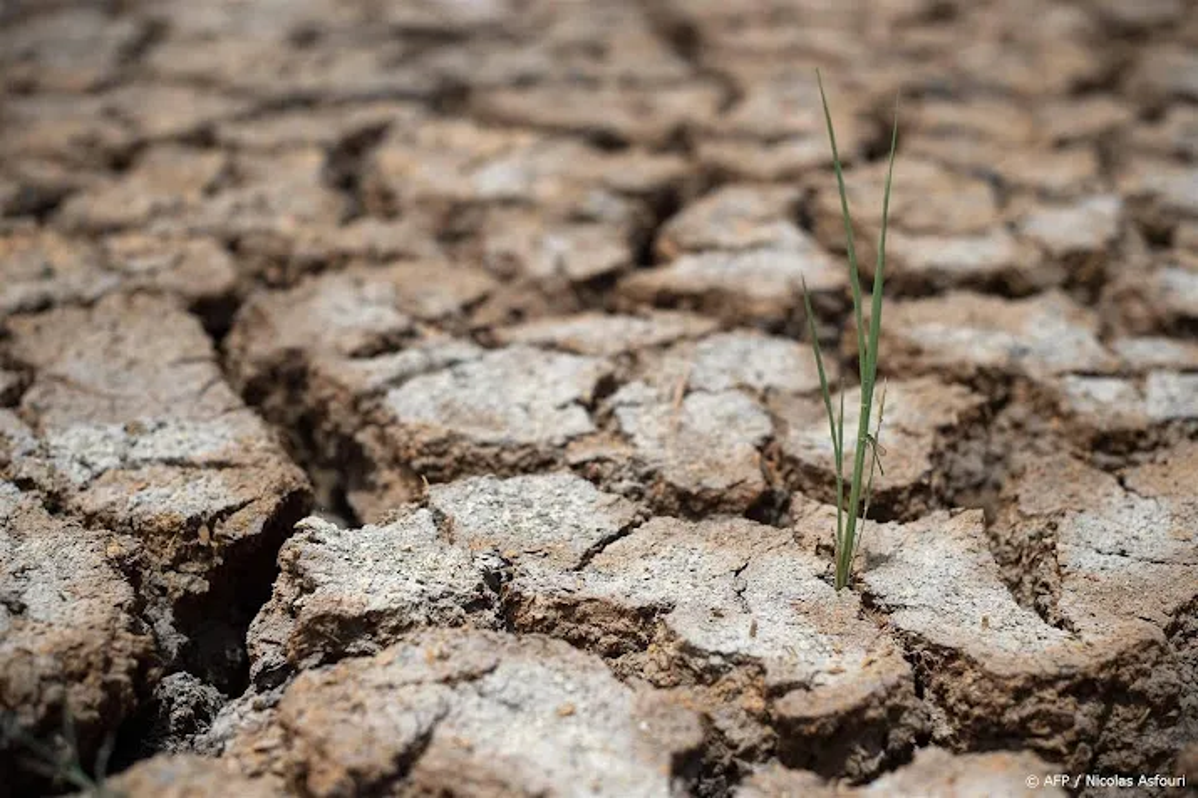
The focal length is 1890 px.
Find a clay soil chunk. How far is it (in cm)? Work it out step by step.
Location: (736, 639)
Edges: (518, 569), (920, 720)
Size in pixels = √((920 - 518)² + (720 - 569)²) = 429 px
Physical size ≈ 11.6 cm
Distance from the camera = focal length × physical size / size in pixels = 1890 × 11.6 / 429 = 51.1 cm
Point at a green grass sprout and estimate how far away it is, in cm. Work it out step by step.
Location: (863, 362)
Edges: (818, 71), (838, 589)
Size in pixels = √((838 - 818)² + (589 - 71)²) = 518 px
Physical size ≈ 14.3 cm
Distance from the camera = focal length × physical size / size in pixels = 1890 × 14.3 / 518 = 52.2 cm
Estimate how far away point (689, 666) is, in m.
0.503
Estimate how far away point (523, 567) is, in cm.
53.2
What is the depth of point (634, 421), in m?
0.603
